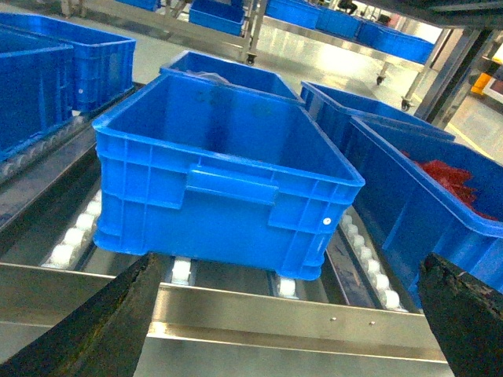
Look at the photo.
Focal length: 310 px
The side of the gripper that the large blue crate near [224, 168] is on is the left.
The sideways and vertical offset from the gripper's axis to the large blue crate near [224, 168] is 4.9 cm left and 8.0 cm down.
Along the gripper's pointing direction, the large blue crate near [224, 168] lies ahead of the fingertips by 23.9 cm.
